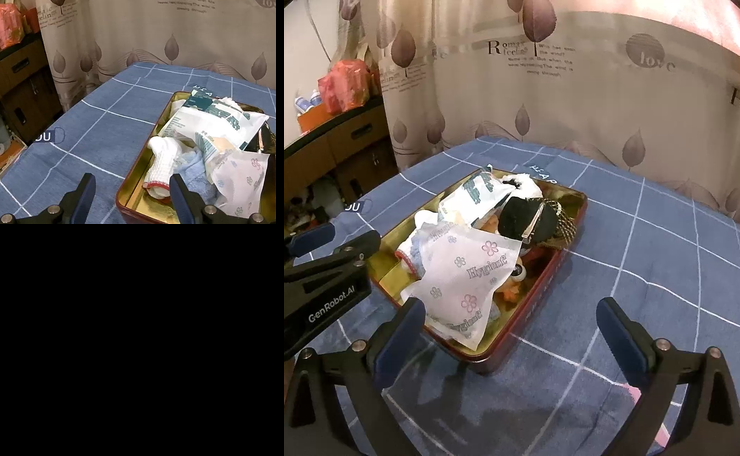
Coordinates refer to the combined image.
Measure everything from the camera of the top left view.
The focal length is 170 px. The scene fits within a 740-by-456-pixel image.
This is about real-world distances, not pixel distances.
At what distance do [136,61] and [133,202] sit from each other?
502mm

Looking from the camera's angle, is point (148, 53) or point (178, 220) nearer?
point (178, 220)

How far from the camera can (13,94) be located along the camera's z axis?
594mm

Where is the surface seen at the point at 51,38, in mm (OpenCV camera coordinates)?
(-297, -268, 496)

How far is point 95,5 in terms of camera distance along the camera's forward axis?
450 millimetres

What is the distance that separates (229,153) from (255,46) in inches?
15.95

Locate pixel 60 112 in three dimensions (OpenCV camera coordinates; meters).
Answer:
(-0.429, -0.006, 0.869)

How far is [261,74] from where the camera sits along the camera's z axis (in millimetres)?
401

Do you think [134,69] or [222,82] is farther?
[134,69]

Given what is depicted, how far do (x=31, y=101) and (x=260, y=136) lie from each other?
83.9 cm

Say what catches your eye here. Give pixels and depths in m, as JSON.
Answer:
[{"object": "green-print pack", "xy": [217, 120], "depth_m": 0.165}]

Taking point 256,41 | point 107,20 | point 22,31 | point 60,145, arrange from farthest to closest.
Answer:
point 22,31 → point 107,20 → point 256,41 → point 60,145

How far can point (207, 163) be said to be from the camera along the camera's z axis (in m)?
0.148

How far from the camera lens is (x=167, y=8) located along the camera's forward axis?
0.424 meters

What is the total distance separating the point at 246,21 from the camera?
13.36 inches

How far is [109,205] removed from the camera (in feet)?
0.598

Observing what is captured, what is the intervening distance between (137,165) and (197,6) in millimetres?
435

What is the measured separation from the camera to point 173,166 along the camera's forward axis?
0.166 meters
